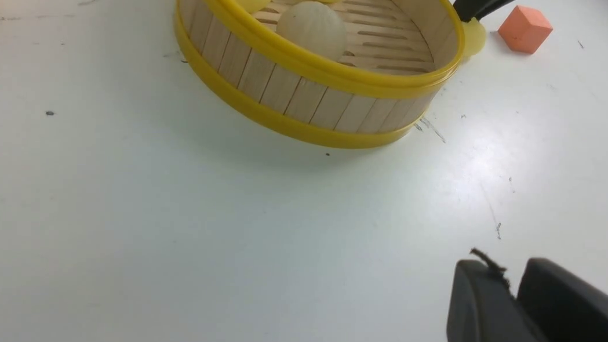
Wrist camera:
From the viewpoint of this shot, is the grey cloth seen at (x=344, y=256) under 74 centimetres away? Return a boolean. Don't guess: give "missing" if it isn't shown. missing
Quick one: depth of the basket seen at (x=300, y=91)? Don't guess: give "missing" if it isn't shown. ~34.4 centimetres
